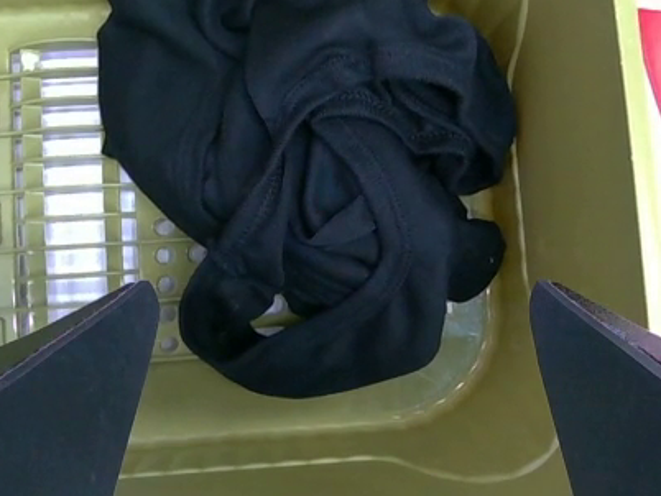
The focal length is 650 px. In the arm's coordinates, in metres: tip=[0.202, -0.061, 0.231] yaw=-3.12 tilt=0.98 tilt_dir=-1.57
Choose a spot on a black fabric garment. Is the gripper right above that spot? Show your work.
Black fabric garment: pixel (306, 119)
Spot straight below the gripper: (338, 287)
Error right in the image ≈ -0.013 m
Error up in the image ≈ 0.073 m
Image right, in the arm's axes = (cos(yaw), sin(yaw)) = (cos(-3.12), sin(-3.12)) = (-1.000, -0.022)
Image up, in the arm's axes = (-sin(yaw), cos(yaw)) = (0.022, -1.000)
Move = error right × image right + error up × image up = -0.013 × (-1.000, -0.022) + 0.073 × (0.022, -1.000) = (0.015, -0.073) m
Target = tip + move = (0.202, -0.061) + (0.015, -0.073) = (0.217, -0.134) m
Length of the move = √(0.015² + (-0.073)²) = 0.075 m
Lined up (within 0.02 m)? 0.075 ≥ 0.02, so no
